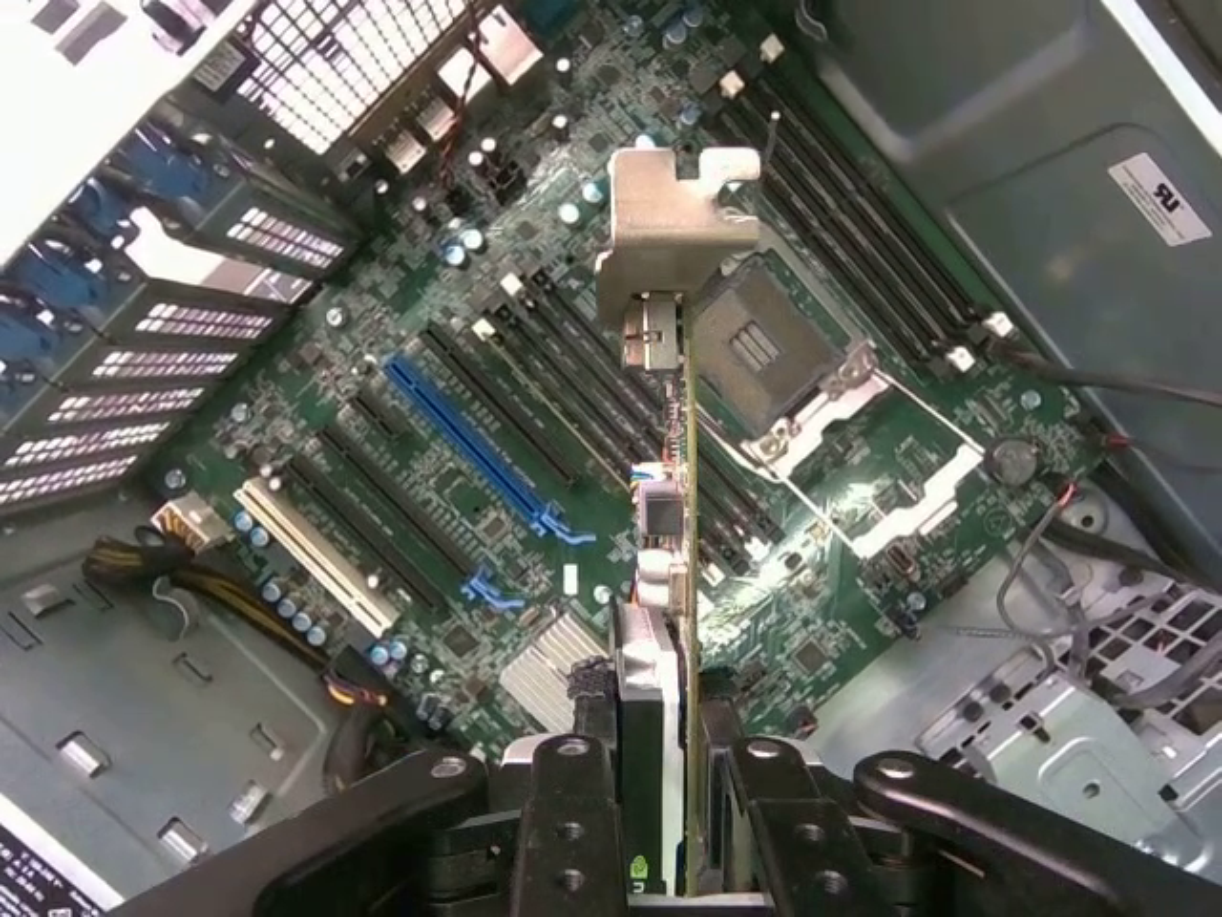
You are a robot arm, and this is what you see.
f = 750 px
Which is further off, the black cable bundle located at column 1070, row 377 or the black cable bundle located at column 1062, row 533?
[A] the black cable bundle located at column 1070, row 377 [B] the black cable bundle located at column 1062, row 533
B
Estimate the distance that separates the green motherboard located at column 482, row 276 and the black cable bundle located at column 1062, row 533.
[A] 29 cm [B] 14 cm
A
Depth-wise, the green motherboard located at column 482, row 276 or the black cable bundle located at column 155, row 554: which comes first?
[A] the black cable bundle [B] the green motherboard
A
